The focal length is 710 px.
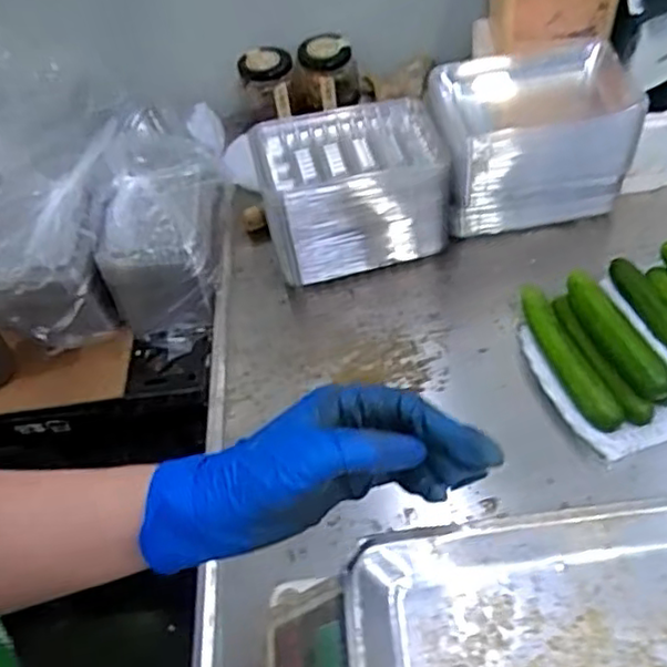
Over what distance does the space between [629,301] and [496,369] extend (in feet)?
0.491

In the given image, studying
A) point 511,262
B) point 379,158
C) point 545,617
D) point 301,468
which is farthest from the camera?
point 511,262

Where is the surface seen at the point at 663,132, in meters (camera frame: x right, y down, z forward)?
(0.359, -0.218, 0.750)

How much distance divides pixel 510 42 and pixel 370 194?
257 mm

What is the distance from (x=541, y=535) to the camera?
387 millimetres

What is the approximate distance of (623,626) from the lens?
0.361 m

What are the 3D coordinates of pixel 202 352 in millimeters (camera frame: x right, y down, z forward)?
(-148, 23, 834)

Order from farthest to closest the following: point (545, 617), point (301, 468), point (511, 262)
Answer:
point (511, 262)
point (545, 617)
point (301, 468)

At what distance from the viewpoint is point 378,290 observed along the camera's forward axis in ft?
2.535

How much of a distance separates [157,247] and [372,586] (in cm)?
47.1

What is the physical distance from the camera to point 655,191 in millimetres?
816

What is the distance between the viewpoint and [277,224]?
71.4 centimetres

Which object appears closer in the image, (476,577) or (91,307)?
(476,577)

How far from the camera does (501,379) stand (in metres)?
0.666

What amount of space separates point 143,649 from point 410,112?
3.717ft

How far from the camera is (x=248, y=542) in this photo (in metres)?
0.367

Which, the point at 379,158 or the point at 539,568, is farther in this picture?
the point at 379,158

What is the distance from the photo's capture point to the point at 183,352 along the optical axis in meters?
0.831

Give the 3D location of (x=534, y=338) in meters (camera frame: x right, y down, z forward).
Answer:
(0.193, 0.005, 0.664)

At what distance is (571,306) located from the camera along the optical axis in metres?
0.657

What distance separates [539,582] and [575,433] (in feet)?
0.818

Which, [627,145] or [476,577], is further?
[627,145]

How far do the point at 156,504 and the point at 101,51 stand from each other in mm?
895
